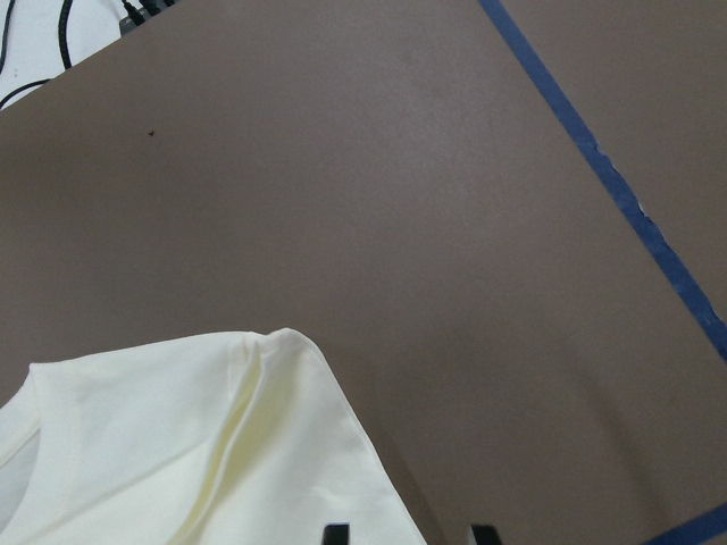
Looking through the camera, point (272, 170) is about 12.2 in away.
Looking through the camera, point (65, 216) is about 13.0 in away.
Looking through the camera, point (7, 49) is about 20.2 in away.
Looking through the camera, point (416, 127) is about 11.7 in away.
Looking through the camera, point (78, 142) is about 13.4 in away.
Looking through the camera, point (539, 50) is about 11.5 in away.
